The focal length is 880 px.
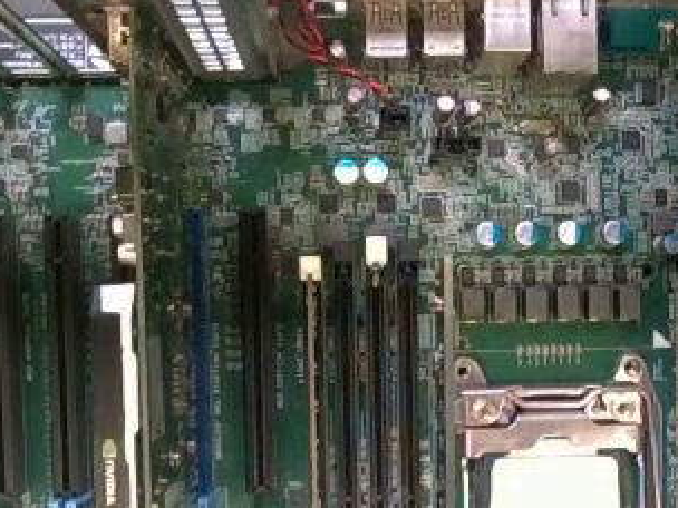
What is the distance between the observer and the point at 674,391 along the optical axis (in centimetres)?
28.7

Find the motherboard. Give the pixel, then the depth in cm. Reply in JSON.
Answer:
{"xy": [605, 125], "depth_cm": 29.4}

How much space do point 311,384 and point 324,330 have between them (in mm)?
18

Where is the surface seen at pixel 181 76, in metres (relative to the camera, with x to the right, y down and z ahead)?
(-0.048, -0.053, 0.279)

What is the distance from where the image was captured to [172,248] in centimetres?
24.9

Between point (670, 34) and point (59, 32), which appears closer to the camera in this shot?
point (59, 32)

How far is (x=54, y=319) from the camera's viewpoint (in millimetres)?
281

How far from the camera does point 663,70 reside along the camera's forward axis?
0.971 feet

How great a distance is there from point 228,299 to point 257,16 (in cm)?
9.1

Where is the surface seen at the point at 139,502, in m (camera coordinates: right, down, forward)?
(-0.049, 0.062, 0.214)

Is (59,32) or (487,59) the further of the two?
(487,59)

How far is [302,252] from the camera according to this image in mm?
290

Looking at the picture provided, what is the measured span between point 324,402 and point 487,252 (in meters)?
0.072

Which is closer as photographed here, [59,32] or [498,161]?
[59,32]

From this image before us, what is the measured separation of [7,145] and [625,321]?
0.210 metres

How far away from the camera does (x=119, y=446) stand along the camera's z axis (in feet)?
0.709

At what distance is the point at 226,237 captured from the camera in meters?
0.291

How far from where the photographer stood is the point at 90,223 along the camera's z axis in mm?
291
